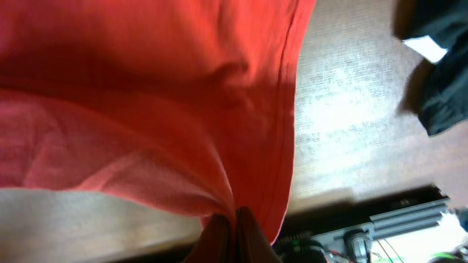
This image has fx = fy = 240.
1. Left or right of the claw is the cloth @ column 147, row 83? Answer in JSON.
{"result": "left"}
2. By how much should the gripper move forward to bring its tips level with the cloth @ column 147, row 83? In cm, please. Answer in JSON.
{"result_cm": 11.7}
